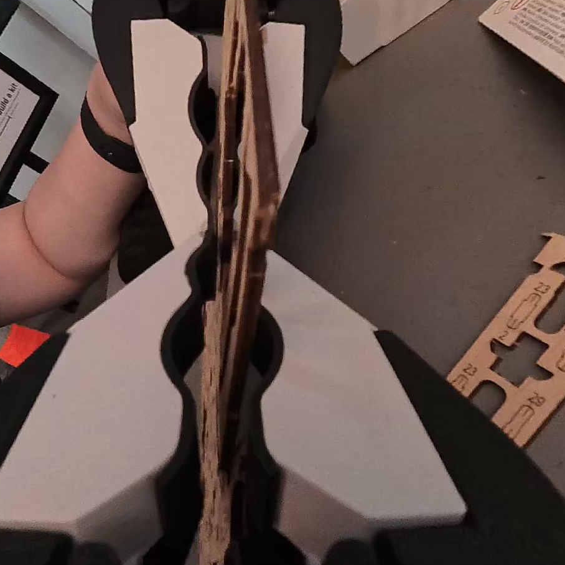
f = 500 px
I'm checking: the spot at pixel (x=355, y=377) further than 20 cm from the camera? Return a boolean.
false
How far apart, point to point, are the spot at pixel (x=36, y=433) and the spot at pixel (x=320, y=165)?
21.6 cm
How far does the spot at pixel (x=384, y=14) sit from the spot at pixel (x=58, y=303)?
35.0 cm
